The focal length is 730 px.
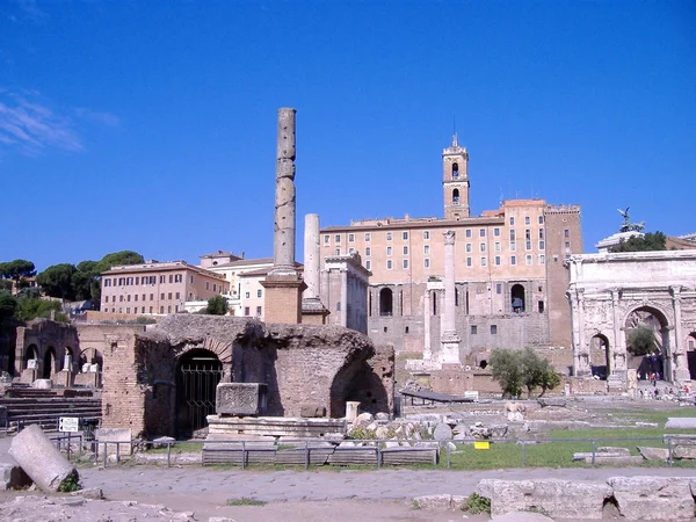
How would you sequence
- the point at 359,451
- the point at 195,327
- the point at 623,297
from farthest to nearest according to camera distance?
the point at 623,297
the point at 195,327
the point at 359,451

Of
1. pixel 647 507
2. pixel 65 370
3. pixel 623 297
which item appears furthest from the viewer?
pixel 623 297

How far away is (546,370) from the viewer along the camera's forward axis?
38812 millimetres

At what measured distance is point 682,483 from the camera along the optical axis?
8.17 metres

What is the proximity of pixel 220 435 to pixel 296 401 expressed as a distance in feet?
10.2

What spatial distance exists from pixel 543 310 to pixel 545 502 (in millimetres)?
69177

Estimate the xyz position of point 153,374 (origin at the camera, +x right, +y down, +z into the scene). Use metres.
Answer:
(-3.78, 2.20, 14.11)

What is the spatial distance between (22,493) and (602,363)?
5520 cm

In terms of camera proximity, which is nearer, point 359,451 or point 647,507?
point 647,507

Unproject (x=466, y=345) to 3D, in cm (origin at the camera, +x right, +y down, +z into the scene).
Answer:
(1239, 876, 7562)

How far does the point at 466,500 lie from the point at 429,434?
7307 mm

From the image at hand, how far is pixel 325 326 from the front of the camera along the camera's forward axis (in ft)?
54.5

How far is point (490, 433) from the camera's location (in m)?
18.1

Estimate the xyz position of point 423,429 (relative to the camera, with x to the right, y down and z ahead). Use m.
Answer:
(1.68, 3.73, 16.05)

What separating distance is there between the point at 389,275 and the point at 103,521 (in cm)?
7329

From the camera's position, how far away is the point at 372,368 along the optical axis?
60.8 ft

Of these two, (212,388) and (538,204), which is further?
(538,204)

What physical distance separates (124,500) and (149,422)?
5.23 metres

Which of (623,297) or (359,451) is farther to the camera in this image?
(623,297)

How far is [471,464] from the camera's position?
11.9m

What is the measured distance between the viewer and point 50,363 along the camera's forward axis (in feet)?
158

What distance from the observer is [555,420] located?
79.4 ft

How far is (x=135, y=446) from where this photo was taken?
42.9ft
